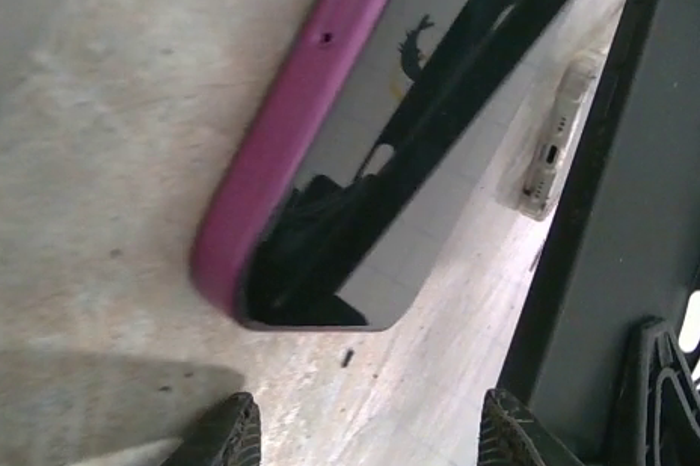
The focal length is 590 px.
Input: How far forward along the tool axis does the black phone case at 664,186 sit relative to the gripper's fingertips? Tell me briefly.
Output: It's 7.4 centimeters.
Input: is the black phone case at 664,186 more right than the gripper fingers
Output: Yes.
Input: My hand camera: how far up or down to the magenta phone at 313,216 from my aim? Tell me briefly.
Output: Move 3.9 centimeters up.
